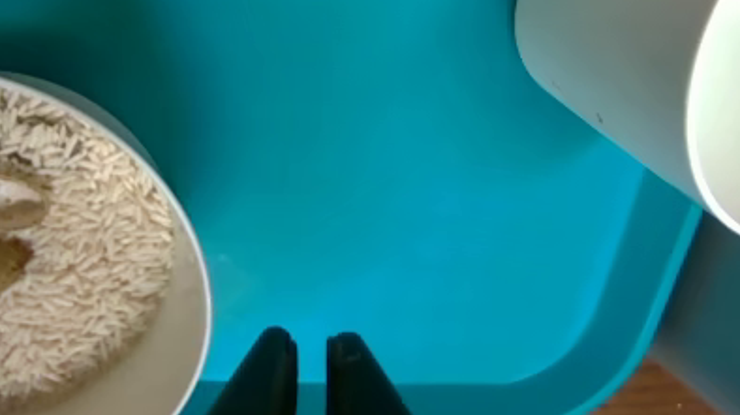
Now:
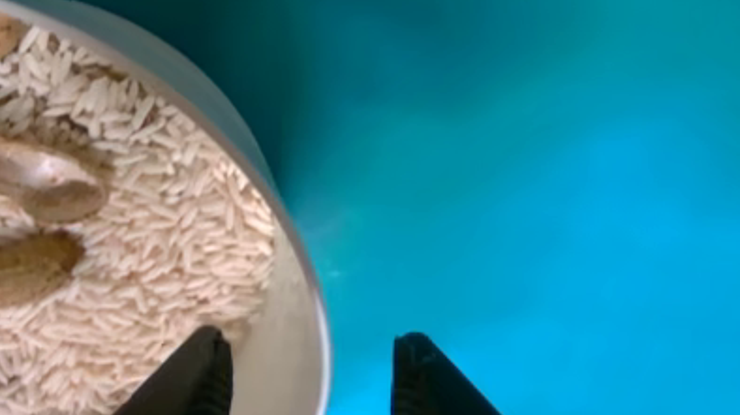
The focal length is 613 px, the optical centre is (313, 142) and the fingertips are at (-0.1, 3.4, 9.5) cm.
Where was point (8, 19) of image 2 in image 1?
out of view
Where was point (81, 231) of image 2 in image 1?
[30, 237]
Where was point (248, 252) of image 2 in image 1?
[155, 240]
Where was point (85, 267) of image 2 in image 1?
[34, 264]
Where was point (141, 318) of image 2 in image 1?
[79, 299]
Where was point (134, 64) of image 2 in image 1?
[62, 113]
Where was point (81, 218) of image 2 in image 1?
[31, 225]
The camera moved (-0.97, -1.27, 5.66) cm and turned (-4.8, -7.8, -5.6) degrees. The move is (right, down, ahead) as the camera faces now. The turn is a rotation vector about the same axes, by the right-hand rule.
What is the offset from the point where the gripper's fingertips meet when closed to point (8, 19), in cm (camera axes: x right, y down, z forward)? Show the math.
In image 1: out of view, so can't triangulate
Estimated depth ≈ 10.5 cm
Right of the camera = (x − centre x) × depth ÷ focal length = (8 − 313) × 10.5 ÷ 613 = -5.2 cm
Down from the camera = (y − centre y) × depth ÷ focal length = (19 − 142) × 10.5 ÷ 613 = -2.1 cm
Offset = (right, down, depth) − fingertips = (-5.2, -2.1, 10.5) − (-0.1, 3.4, 9.5) = (-5.1, -5.5, 1.0) cm
Between the fingers? no
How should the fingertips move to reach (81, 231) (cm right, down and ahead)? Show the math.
In image 1: (30, 237)
Lens distortion: small
With the camera's turn undone = (30, 237) rotated by (4.8, 7.8, 5.6) degrees = (123, 159)
Parallax in y = 159 − 231 = -72 px
Pixels from centre = 159 − 142 = 17 px
Depth = (focal length × move down − pixels from centre × move ahead) ÷ parallax = (613 × (-1.27) − 17 × 5.66) ÷ (-72) = (-778.51 − 96.22) ÷ (-72) = -874.73 ÷ (-72) = 12.1 cm
Right of the camera = (x − centre x) × depth ÷ focal length = (81 − 313) × 12.1 ÷ 613 = -4.6 cm
Down from the camera = (y − centre y) × depth ÷ focal length = (231 − 142) × 12.1 ÷ 613 = 1.8 cm
Offset = (right, down, depth) − fingertips = (-4.6, 1.8, 12.1) − (-0.1, 3.4, 9.5) = (-4.5, -1.6, 2.6) cm
Between the fingers? no
